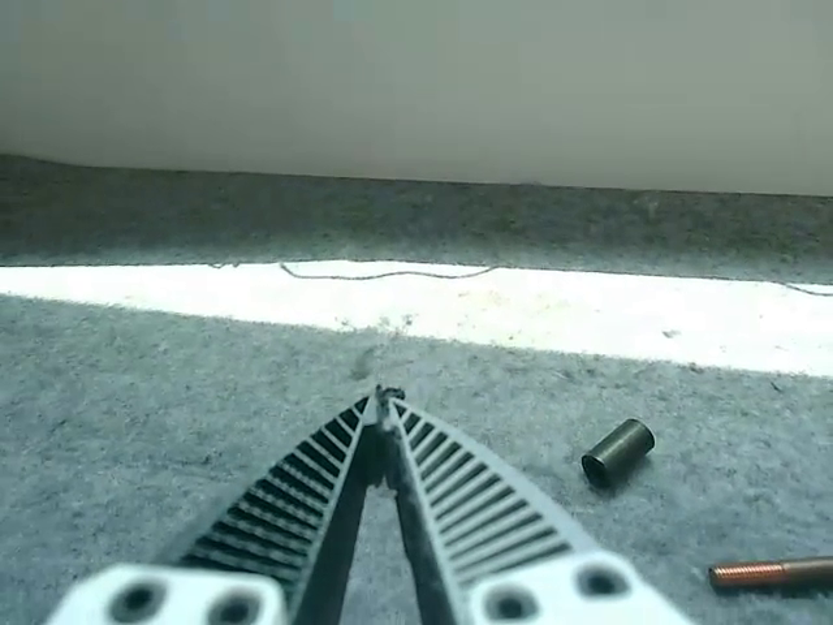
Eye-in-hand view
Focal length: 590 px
The length of the sleeve at (617, 453) is about 0.039 m.
The real-world width of the sleeve at (617, 453) is close to 0.020 m.
